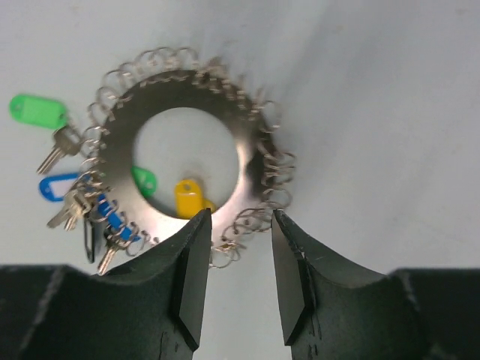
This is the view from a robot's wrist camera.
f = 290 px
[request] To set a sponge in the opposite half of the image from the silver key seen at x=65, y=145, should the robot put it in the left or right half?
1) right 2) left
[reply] 1
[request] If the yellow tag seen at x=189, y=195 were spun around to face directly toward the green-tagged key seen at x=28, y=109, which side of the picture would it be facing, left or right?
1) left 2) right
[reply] 1
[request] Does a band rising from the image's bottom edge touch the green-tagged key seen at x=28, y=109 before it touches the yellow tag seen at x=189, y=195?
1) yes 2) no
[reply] 2
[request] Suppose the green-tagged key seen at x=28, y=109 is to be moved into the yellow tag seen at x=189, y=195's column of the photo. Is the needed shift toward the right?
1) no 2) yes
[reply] 2
